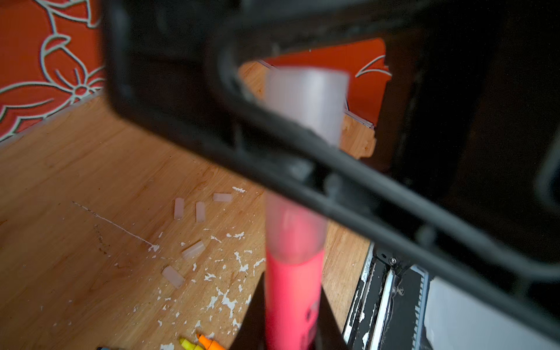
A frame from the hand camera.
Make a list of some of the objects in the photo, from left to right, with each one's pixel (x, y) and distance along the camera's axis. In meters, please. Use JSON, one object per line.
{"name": "small translucent plastic piece", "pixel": [175, 279], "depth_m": 0.323}
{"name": "small translucent plastic piece", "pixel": [179, 203], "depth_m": 0.381}
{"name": "small translucent plastic piece", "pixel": [193, 250], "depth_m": 0.345}
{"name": "small translucent plastic piece", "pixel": [200, 208], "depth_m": 0.386}
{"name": "small translucent plastic piece", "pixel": [217, 197], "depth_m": 0.403}

